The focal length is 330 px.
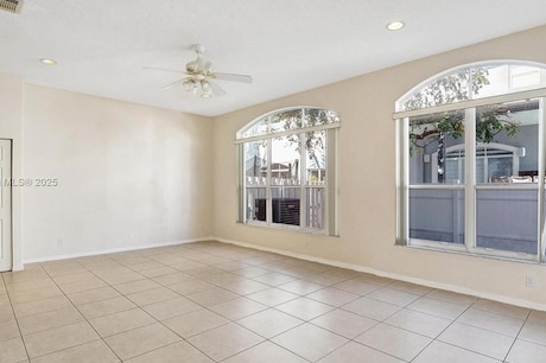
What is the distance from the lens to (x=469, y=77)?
13.5ft

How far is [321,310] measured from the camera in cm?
359

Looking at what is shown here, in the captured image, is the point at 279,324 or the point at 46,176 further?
the point at 46,176

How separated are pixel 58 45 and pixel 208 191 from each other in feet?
15.1

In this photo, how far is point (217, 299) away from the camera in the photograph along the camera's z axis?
3.97 metres

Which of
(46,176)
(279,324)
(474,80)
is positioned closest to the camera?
(279,324)

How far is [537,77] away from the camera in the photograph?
11.8ft

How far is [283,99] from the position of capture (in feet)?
21.4

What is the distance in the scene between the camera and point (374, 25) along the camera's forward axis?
353 centimetres

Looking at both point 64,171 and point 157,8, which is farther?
point 64,171

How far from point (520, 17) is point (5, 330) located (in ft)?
19.4

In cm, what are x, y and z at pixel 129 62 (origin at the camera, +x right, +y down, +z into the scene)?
(-198, -166, 469)

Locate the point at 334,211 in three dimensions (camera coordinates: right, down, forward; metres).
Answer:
(1.04, 0.51, 5.57)

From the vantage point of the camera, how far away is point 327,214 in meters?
5.66

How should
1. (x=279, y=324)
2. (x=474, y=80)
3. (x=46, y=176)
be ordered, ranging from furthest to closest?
(x=46, y=176), (x=474, y=80), (x=279, y=324)

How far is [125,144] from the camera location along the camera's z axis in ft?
22.6

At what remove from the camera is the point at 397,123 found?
4.71m

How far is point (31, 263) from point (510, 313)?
698 centimetres

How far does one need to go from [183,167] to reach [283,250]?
3126mm

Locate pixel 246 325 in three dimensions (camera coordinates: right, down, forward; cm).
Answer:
(-25, 140, 323)

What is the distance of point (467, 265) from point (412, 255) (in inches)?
27.1

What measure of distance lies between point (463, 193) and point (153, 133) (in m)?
6.05

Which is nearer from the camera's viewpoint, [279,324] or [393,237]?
[279,324]
